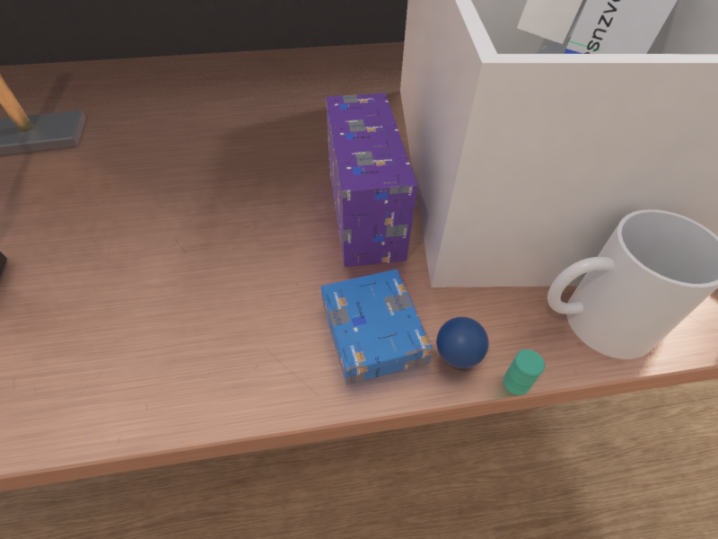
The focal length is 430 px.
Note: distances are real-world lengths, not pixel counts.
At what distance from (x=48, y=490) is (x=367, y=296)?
1251mm

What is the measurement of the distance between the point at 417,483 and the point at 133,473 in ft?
2.51

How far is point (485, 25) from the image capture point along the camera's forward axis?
588 millimetres

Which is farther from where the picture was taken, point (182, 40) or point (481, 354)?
point (182, 40)

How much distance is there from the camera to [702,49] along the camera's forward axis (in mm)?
402

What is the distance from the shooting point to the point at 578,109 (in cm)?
28.2

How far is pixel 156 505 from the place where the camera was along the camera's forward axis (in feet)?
3.68

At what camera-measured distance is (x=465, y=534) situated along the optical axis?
42.84 inches

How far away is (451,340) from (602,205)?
162mm

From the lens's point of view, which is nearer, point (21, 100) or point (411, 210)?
point (411, 210)

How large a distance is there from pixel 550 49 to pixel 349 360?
1.433 feet

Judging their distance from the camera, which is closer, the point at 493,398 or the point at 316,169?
the point at 493,398

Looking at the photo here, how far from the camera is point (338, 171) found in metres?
0.38

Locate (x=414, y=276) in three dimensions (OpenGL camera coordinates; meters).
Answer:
(0.055, -0.007, -0.436)

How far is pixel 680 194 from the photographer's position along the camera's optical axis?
13.41 inches

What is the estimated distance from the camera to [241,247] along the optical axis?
459 mm

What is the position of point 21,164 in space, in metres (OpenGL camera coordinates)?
(-0.422, 0.131, -0.544)
